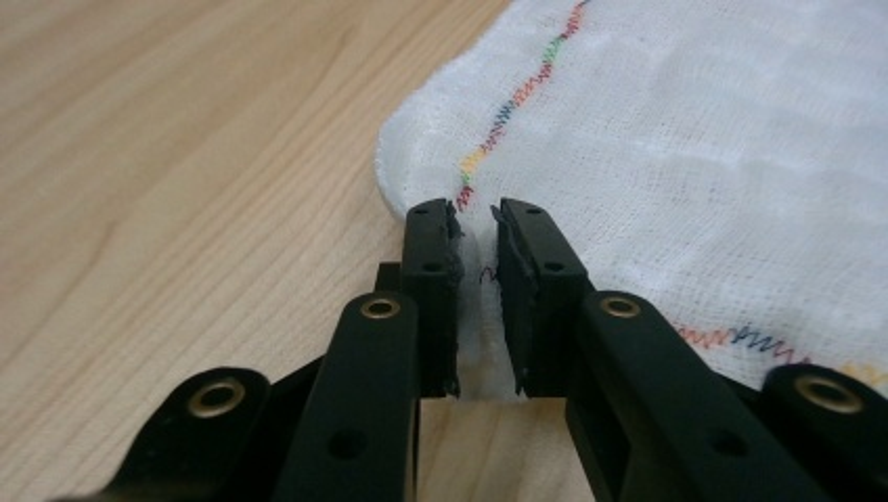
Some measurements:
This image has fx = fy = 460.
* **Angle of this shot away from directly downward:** 27°
